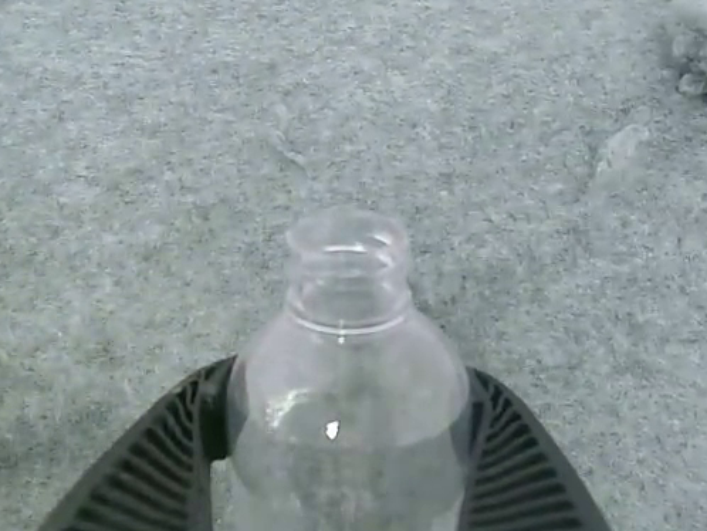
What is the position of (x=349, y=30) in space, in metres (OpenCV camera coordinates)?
(-0.002, -0.122, 0.336)

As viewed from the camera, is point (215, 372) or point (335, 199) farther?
point (335, 199)

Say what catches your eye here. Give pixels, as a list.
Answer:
- clear bottle (344,399)

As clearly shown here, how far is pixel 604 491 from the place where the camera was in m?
0.226

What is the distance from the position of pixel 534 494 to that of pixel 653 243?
0.214 metres

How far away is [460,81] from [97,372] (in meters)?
0.215

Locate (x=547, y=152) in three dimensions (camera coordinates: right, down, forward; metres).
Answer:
(0.089, -0.052, 0.302)

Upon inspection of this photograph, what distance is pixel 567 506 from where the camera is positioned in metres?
0.092

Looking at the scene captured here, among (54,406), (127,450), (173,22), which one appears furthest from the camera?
(173,22)

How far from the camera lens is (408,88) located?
1.042 ft

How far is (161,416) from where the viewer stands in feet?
0.365

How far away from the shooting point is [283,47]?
0.327 m

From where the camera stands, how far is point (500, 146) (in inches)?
11.91

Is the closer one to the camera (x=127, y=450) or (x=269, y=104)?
(x=127, y=450)

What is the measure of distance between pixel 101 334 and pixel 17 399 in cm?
3.7

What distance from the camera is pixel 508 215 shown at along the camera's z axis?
0.929 ft

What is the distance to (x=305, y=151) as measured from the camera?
0.294 metres

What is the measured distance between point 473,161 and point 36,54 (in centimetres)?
21.9
